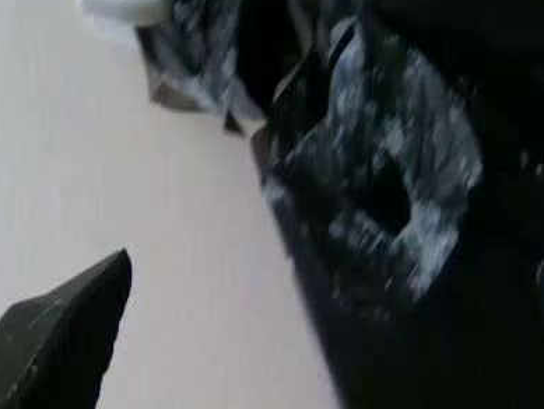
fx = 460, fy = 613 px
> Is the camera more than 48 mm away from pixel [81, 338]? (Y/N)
Y
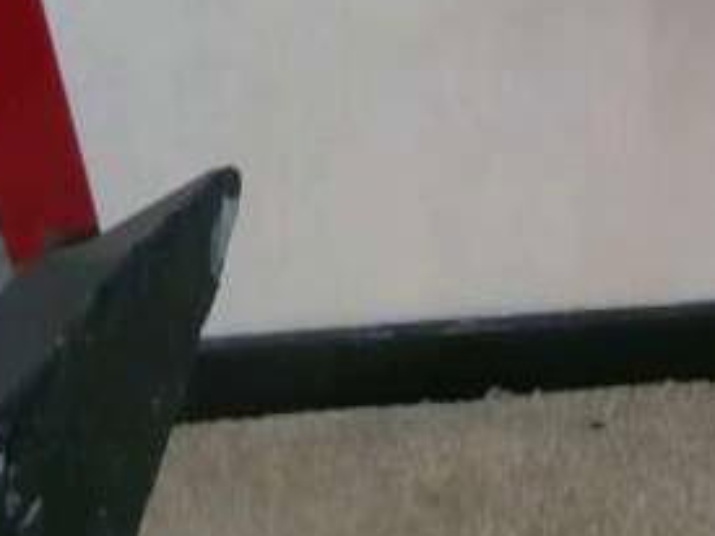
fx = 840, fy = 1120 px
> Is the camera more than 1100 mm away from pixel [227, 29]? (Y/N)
N
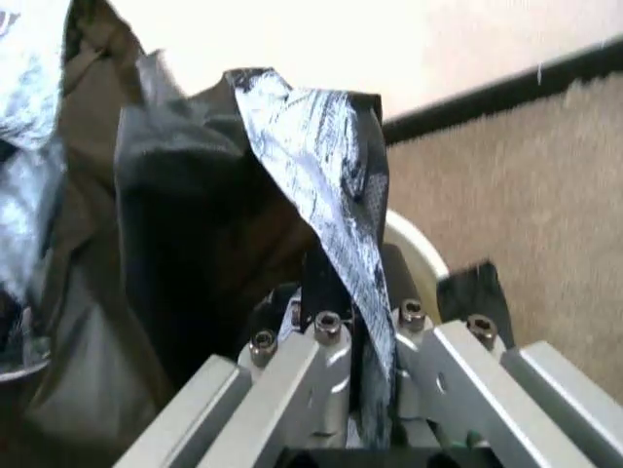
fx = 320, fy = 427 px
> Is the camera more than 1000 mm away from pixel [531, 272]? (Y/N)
N
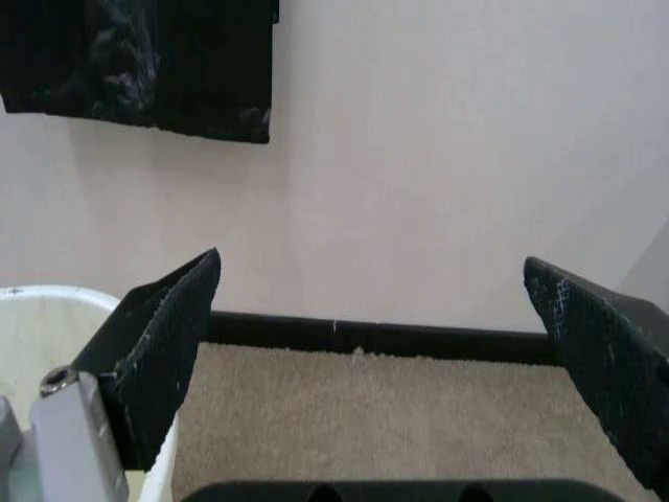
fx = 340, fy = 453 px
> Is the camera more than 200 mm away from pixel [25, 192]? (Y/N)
Y
